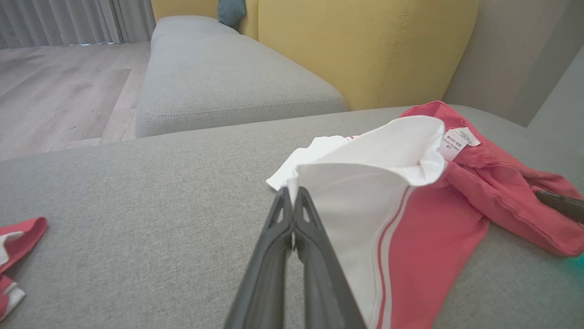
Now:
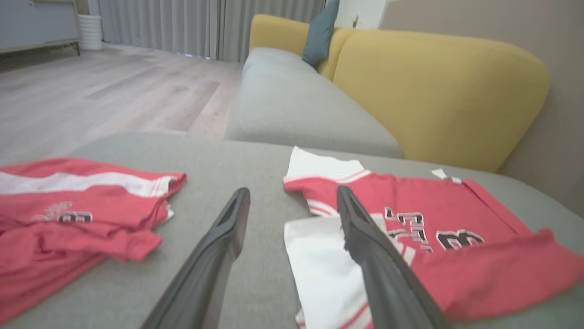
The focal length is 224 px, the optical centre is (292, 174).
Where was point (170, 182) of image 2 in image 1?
[8, 242]
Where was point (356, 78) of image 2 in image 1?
[282, 31]
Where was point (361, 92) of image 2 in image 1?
[291, 46]
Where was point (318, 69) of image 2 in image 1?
[240, 29]
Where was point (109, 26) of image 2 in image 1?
out of view
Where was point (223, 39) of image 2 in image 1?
[121, 16]
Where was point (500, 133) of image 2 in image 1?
[440, 60]
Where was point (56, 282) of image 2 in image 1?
out of view
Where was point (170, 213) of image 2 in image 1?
[16, 296]
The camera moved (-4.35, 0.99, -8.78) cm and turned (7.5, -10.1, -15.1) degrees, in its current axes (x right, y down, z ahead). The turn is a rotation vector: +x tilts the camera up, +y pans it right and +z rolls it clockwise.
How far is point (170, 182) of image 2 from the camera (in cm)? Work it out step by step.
Same point in image 1: (8, 242)
Lens distortion: too large to triangulate
Estimated depth ≈ 27.7 cm
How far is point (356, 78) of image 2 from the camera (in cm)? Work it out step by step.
Same point in image 1: (282, 31)
Lens distortion: small
With the camera's turn undone = (282, 31) rotated by (-7.5, 10.1, 15.1) degrees = (353, 74)
Shift in y = 74 - 78 = -4 px, too small to triangulate
Estimated depth ≈ 119.5 cm
